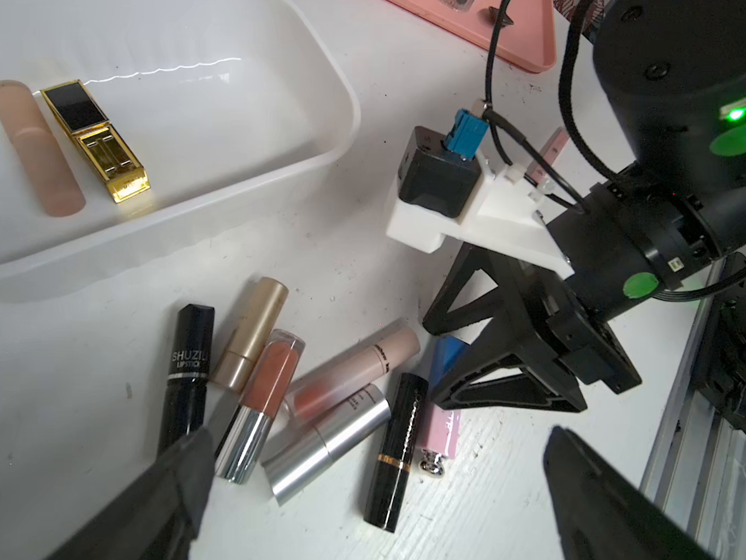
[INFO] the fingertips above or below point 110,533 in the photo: above
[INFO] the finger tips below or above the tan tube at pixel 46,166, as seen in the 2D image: below
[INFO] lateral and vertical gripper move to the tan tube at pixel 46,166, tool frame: left by 7.8 in and up by 1.0 in
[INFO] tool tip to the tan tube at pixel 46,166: 9.8 in
